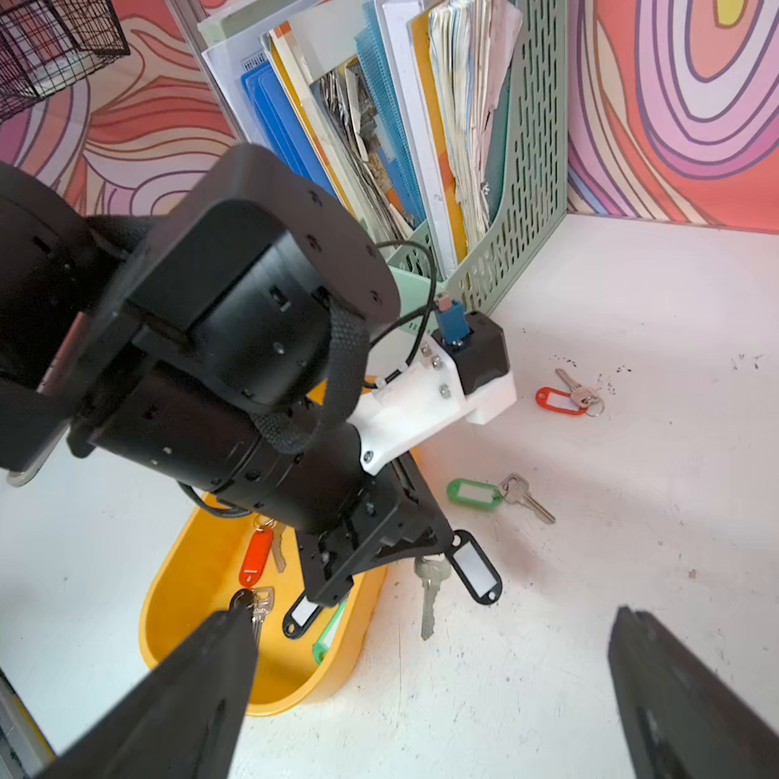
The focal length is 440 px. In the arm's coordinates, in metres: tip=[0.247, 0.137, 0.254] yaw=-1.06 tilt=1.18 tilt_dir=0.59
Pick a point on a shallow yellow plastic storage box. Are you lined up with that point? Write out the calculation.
Shallow yellow plastic storage box: pixel (193, 588)
Going straight down, the gripper lands at: (513, 739)
Error right in the picture ≈ -0.248 m
Error up in the picture ≈ 0.092 m
Picture right, in the arm's axes = (cos(yaw), sin(yaw)) = (cos(-1.06), sin(-1.06)) = (0.489, -0.872)
Picture up, in the arm's axes = (-sin(yaw), cos(yaw)) = (0.872, 0.489)
Move = error right * picture right + error up * picture up = -0.248 * (0.489, -0.872) + 0.092 * (0.872, 0.489) = (-0.041, 0.261) m
New position = tip + move = (0.247, 0.137) + (-0.041, 0.261) = (0.206, 0.398) m
Length of the move = sqrt((-0.041)^2 + 0.261^2) = 0.264 m
Lined up (within 0.02 m)? 0.264 >= 0.02, so no
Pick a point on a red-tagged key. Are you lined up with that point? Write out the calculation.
Red-tagged key: pixel (557, 401)
Going straight down, the gripper lands at: (513, 739)
Error right in the picture ≈ 0.067 m
Error up in the picture ≈ 0.242 m
Picture right, in the arm's axes = (cos(yaw), sin(yaw)) = (cos(-1.06), sin(-1.06)) = (0.489, -0.872)
Picture up, in the arm's axes = (-sin(yaw), cos(yaw)) = (0.872, 0.489)
Move = error right * picture right + error up * picture up = 0.067 * (0.489, -0.872) + 0.242 * (0.872, 0.489) = (0.244, 0.060) m
New position = tip + move = (0.247, 0.137) + (0.244, 0.060) = (0.491, 0.197) m
Length of the move = sqrt(0.244^2 + 0.060^2) = 0.251 m
Lined up (within 0.02 m)? 0.251 >= 0.02, so no
